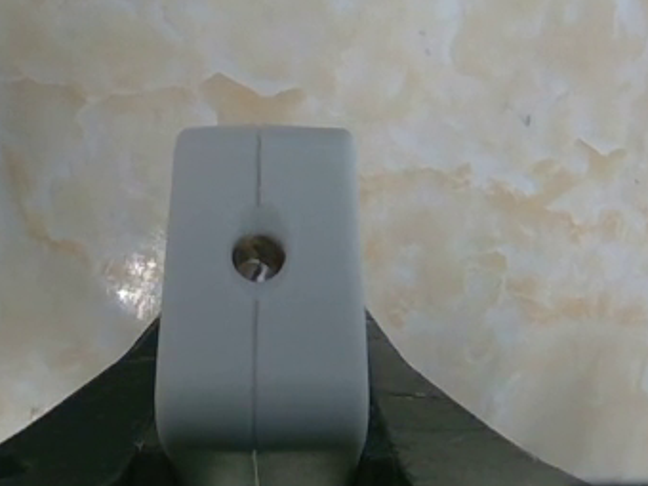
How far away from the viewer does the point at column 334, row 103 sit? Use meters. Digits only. 0.242
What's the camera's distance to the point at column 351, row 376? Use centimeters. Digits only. 8.5
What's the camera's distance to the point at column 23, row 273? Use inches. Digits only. 7.8
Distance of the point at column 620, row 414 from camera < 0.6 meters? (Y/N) Y
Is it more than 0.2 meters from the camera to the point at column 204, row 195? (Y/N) N
